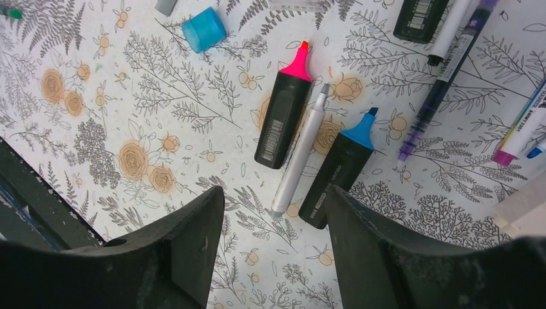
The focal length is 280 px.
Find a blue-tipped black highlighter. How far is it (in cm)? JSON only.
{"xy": [340, 168], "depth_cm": 20.1}
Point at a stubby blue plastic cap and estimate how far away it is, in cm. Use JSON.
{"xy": [203, 29], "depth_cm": 23.2}
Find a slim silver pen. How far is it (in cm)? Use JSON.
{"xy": [300, 149], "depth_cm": 21.5}
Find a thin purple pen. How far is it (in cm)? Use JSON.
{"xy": [441, 90], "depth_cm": 17.9}
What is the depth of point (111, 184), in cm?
30.8
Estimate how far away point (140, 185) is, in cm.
29.3
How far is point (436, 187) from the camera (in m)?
0.193
